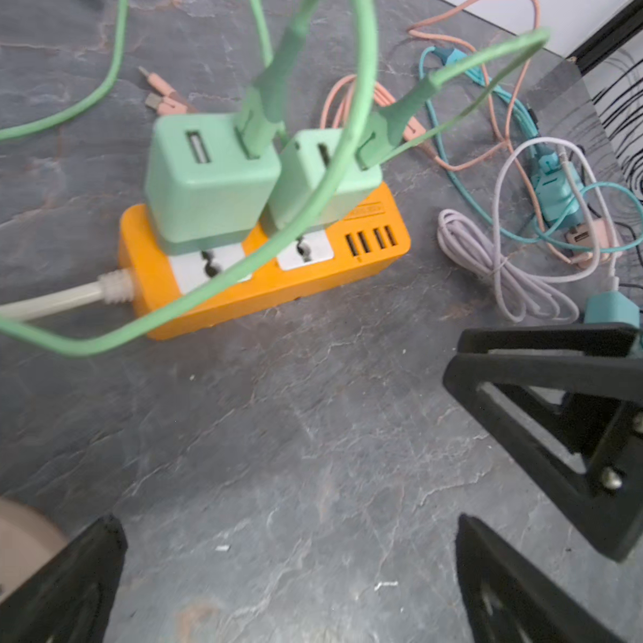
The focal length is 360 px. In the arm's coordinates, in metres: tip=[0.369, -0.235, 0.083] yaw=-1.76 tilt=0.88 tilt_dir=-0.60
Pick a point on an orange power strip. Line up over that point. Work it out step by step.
Orange power strip: pixel (369, 239)
Where the gripper would land: (209, 502)
Error right in the picture ≈ 0.077 m
Error up in the picture ≈ 0.127 m
Picture right, in the arm's axes = (cos(yaw), sin(yaw)) = (cos(-1.76), sin(-1.76)) = (-0.188, -0.982)
Picture up, in the arm's axes = (-sin(yaw), cos(yaw)) = (0.982, -0.188)
Move = error right × picture right + error up × picture up = 0.077 × (-0.188, -0.982) + 0.127 × (0.982, -0.188) = (0.110, -0.099) m
Goal = tip + move = (0.369, -0.235) + (0.110, -0.099) = (0.479, -0.334) m
Length of the move = √(0.110² + (-0.099)²) = 0.148 m
Lined up before the move (within 0.02 m)? 0.148 ≥ 0.02, so no
